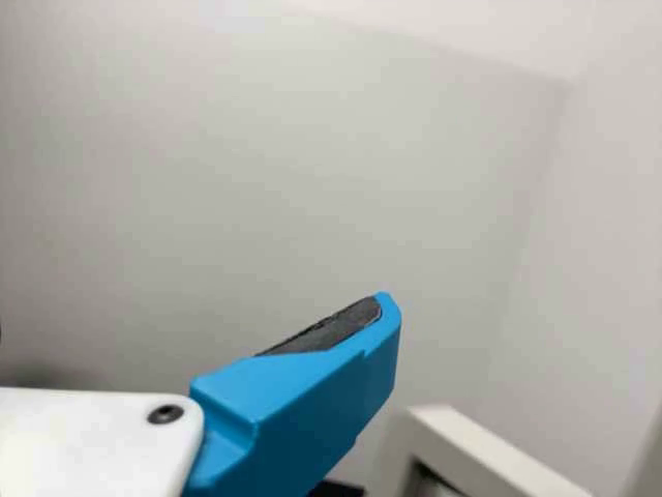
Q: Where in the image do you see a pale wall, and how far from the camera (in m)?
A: 207,207, 0.747 m
